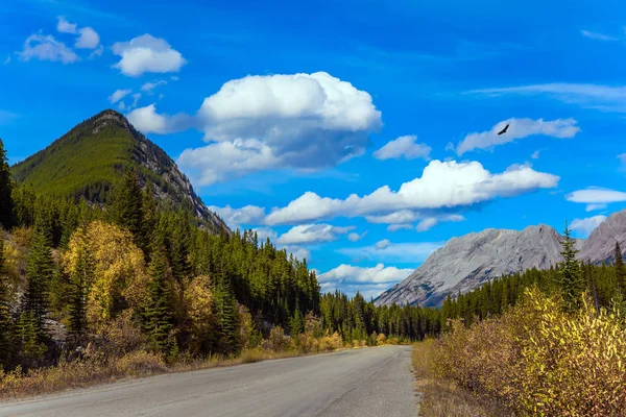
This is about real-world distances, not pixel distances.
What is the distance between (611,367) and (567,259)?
61.4 meters

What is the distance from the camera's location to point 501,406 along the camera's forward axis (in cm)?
1409

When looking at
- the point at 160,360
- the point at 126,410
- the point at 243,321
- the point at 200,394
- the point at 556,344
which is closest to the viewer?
the point at 556,344

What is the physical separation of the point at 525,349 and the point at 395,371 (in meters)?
24.3

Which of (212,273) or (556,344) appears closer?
(556,344)

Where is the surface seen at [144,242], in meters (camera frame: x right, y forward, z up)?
(-21.65, 60.78, -4.36)

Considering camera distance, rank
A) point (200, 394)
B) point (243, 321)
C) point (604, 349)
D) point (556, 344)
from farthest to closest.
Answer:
point (243, 321) → point (200, 394) → point (556, 344) → point (604, 349)

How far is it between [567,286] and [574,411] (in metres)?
60.4

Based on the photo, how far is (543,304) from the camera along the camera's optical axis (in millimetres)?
13562

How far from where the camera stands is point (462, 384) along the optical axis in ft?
65.1

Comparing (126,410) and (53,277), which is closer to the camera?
(126,410)

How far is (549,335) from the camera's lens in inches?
336

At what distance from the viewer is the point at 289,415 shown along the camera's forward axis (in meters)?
13.1

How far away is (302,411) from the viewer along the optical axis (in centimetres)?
1391

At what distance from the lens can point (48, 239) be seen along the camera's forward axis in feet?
220

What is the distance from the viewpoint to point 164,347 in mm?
37594

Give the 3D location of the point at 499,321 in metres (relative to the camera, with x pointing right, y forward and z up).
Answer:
(7.21, 18.31, -4.38)

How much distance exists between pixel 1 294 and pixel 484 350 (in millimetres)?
26845

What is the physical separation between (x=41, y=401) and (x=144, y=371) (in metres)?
11.9

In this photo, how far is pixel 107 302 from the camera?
38.8 m

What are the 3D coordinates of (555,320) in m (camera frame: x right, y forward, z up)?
(4.45, 8.68, -2.06)

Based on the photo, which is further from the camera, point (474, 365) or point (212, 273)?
point (212, 273)

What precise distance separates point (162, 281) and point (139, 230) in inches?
997
